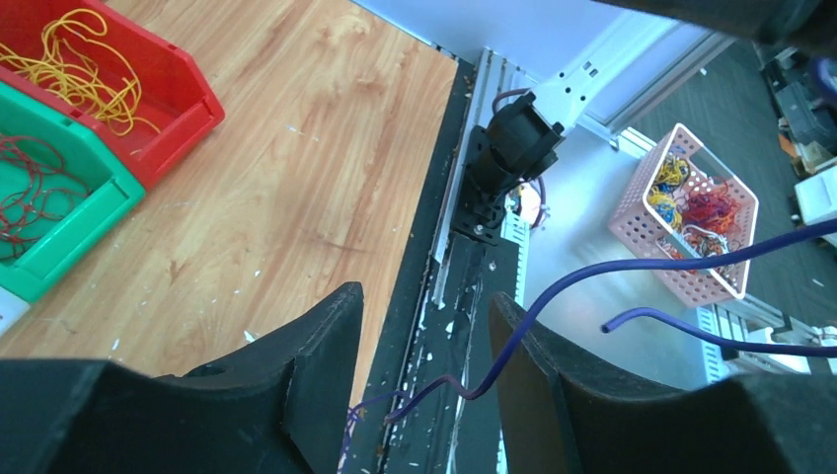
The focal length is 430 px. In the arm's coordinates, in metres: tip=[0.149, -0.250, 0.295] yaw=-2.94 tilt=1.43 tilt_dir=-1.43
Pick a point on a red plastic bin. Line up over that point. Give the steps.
Red plastic bin: at (179, 103)
Going straight down, the gripper lands at: (297, 414)
Error right in the picture: about -0.176 m
Error up in the picture: about 0.288 m
Picture right, in the arm's axes = (cos(yaw), sin(yaw)) = (cos(-2.94), sin(-2.94)) = (-0.980, -0.200)
Picture up, in the arm's axes = (-sin(yaw), cos(yaw)) = (0.200, -0.980)
Move = error right * picture right + error up * picture up = -0.176 * (-0.980, -0.200) + 0.288 * (0.200, -0.980) = (0.230, -0.247) m
New position = tip + move = (0.149, -0.250) + (0.230, -0.247) = (0.379, -0.497) m
Length of the move = sqrt(0.230^2 + (-0.247)^2) = 0.338 m
Lined up before moving (within 0.02 m)? 0.338 >= 0.02, so no
